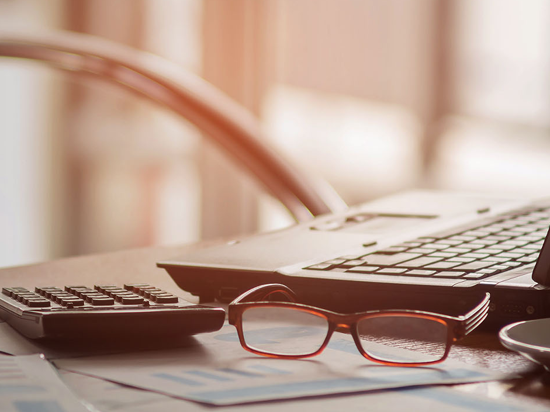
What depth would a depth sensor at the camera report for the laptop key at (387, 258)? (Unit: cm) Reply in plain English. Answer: The z-distance from the camera to the laptop key at (387, 258) is 93.8 cm.
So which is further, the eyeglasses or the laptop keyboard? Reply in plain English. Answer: Ranking the eyeglasses and the laptop keyboard by depth, the farther comes out as the laptop keyboard.
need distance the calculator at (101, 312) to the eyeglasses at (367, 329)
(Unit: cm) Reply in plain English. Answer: Taking depth into account, the calculator at (101, 312) and the eyeglasses at (367, 329) are 15.0 cm apart.
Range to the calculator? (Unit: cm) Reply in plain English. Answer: The calculator sits 81.9 cm from the camera.
